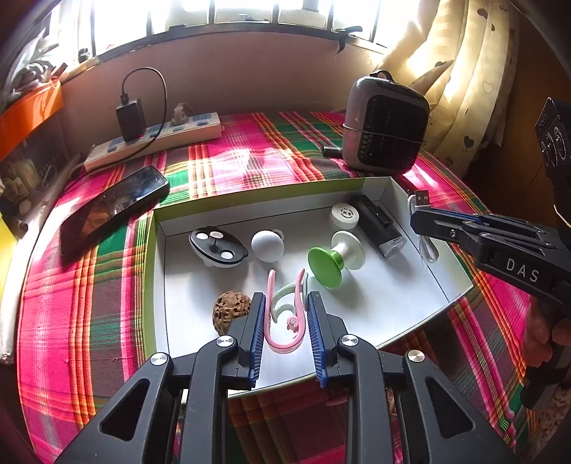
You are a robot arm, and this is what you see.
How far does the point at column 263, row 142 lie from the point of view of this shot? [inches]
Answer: about 12.4in
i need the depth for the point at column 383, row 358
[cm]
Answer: about 6.9cm
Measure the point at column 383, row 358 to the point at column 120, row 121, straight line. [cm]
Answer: about 41.9cm
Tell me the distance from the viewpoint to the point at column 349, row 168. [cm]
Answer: about 28.1cm
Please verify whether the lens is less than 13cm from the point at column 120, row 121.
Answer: nope
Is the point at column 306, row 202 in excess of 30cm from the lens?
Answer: nope
